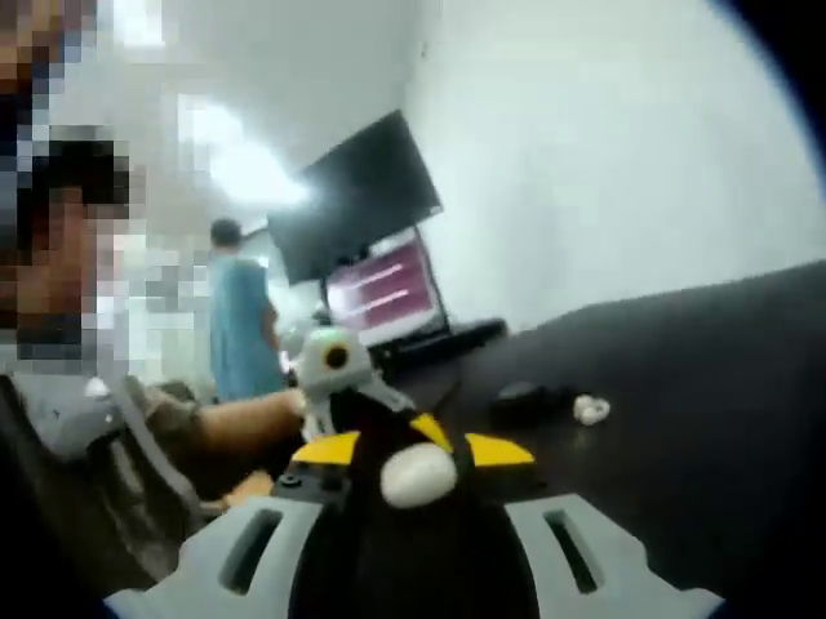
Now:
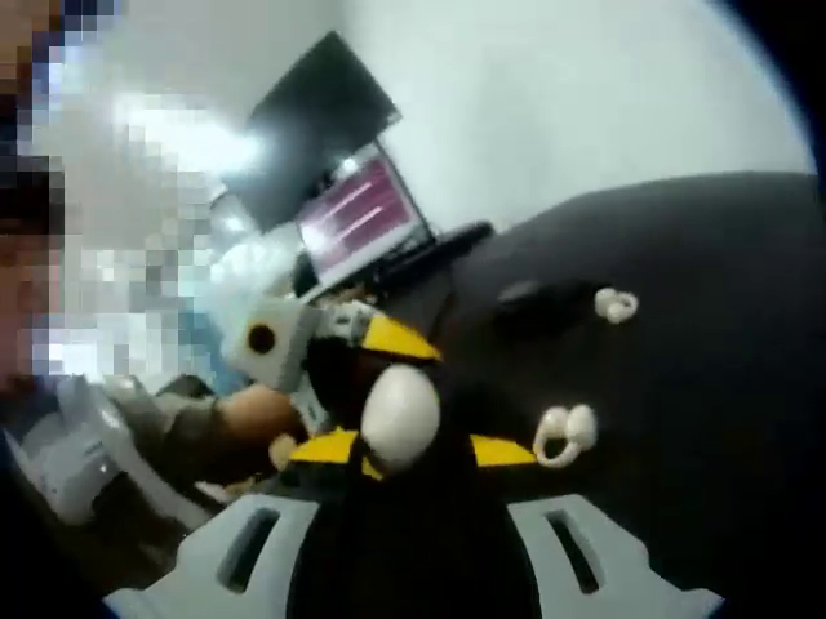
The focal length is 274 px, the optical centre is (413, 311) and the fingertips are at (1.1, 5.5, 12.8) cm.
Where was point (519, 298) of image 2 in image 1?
[514, 396]
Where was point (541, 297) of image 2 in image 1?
[532, 397]
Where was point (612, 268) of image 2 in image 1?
[599, 379]
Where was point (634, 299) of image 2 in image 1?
[607, 406]
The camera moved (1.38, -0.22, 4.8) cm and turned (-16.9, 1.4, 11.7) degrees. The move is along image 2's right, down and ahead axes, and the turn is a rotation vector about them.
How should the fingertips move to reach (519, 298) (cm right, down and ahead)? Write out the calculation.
Match in image 1: (514, 396)
Lens distortion: small
Corrected for the turn = (514, 396) rotated by (16.9, -1.4, -11.7) degrees = (510, 292)
Parallax in x = 510 - 519 = -9 px, too small to triangulate
Estimated depth ~ 20.9 cm
Right of the camera ~ 8.5 cm
Down from the camera ~ -1.0 cm
From the fingertips = (right, down, depth) - fingertips = (8.5, -1.0, 20.9) - (1.1, 5.5, 12.8) = (7.4, -6.5, 8.1) cm
Between the fingers? no
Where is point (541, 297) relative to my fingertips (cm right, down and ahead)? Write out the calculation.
Match in image 1: (532, 397)
Lens distortion: too large to triangulate
Estimated depth ~ 20.0 cm
Right of the camera ~ 10.1 cm
Down from the camera ~ -1.1 cm
From the fingertips = (right, down, depth) - fingertips = (10.1, -1.1, 20.0) - (1.1, 5.5, 12.8) = (9.0, -6.6, 7.2) cm
Between the fingers? no
